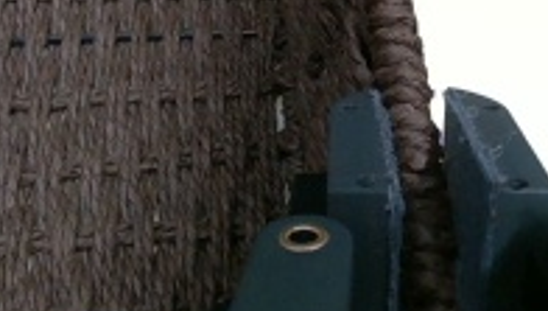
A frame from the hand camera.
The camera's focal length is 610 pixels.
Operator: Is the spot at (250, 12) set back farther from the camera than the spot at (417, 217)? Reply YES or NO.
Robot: YES.
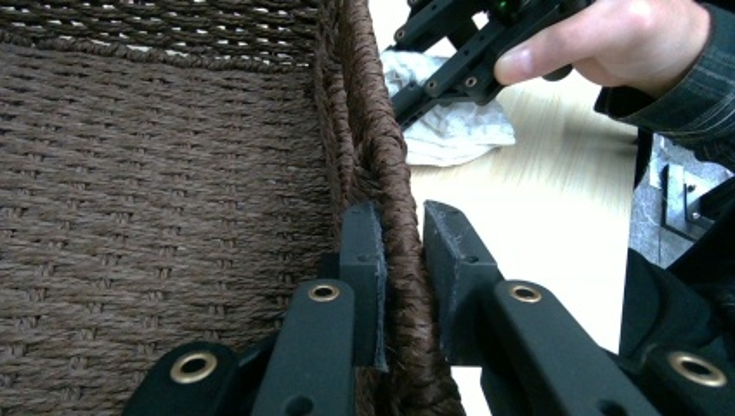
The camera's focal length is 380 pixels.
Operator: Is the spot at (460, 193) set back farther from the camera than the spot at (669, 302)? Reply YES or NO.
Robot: NO.
